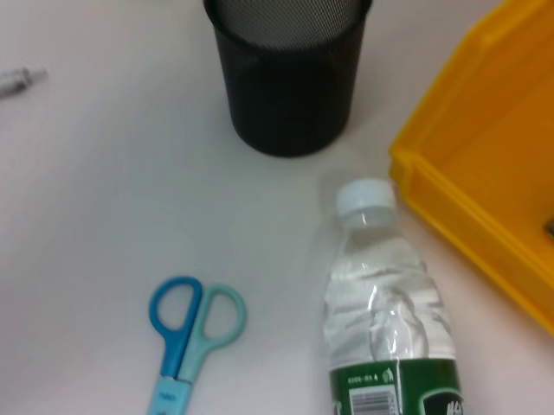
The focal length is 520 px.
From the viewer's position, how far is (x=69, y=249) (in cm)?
30.9

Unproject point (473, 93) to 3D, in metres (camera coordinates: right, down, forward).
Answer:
(0.091, -0.055, 0.252)

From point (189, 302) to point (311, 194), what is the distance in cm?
9.7

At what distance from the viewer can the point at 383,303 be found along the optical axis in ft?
0.778

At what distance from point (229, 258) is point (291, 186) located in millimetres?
60

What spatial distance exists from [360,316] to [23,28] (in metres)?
0.319

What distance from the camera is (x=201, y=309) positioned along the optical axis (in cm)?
29.0

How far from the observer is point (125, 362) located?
0.922 ft

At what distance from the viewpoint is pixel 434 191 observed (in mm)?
263

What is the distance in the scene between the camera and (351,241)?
270 millimetres

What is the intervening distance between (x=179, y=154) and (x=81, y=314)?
4.42 inches

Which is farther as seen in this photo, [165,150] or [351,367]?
[165,150]

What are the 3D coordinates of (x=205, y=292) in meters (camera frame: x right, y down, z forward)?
(-0.044, 0.047, 0.294)

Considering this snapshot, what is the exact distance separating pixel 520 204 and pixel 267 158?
0.507ft

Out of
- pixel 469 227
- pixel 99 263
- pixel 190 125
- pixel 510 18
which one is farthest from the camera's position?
pixel 190 125

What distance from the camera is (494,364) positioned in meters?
0.279

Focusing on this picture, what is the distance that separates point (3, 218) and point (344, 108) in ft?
0.704

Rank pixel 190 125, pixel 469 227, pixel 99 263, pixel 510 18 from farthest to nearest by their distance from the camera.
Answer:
pixel 190 125, pixel 99 263, pixel 469 227, pixel 510 18

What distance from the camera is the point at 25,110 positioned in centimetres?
35.2

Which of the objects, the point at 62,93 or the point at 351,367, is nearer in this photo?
the point at 351,367

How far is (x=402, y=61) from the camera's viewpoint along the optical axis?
1.192 feet

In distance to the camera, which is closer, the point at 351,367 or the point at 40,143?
the point at 351,367

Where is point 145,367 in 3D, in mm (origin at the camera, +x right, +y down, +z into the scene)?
(-73, 84, 280)
